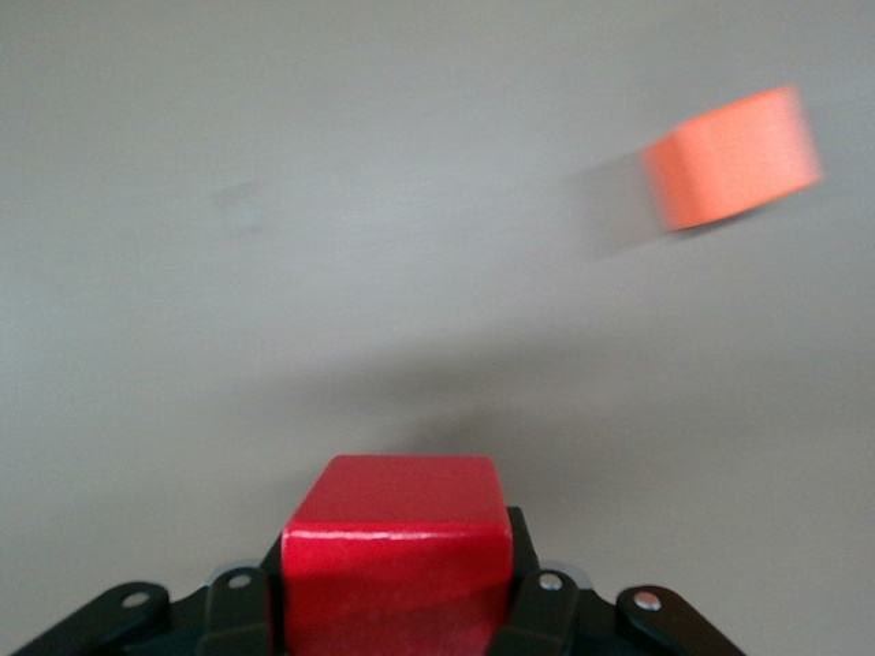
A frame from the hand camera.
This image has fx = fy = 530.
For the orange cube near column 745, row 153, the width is 5 cm.
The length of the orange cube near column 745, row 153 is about 9 cm.
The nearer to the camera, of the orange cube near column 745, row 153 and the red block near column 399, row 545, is the red block.
